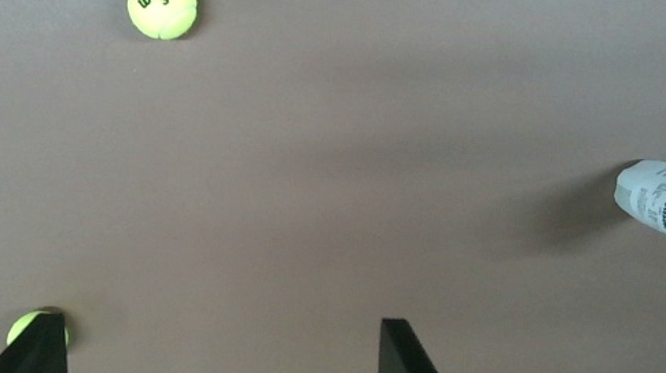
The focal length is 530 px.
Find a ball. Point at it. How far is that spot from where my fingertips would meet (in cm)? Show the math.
Where the fingertips would meet: at (223, 348), depth ≈ 16.4 cm
Ball: at (162, 3), depth ≈ 51.2 cm
Ahead = object depth - fingertip depth = 51.2 - 16.4 = 34.8 cm
Right of the fingertips ≈ -8.0 cm
Down from the fingertips ≈ -20.1 cm
Distance = √(ahead² + right² + down²) = √(34.8² + (-8.0)² + (-20.1)²) = 41.0 cm
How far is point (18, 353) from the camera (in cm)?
13.0
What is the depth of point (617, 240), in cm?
66.2
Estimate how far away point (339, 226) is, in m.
0.642
